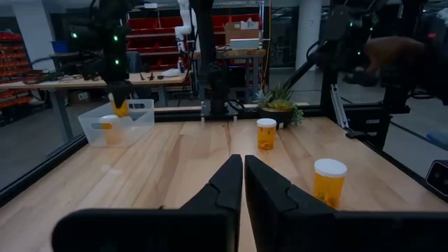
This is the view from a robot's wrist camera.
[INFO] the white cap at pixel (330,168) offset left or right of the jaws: right: 0.146 m
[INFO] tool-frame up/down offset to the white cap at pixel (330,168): down: 0.117 m
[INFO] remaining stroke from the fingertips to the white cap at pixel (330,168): 0.200 m
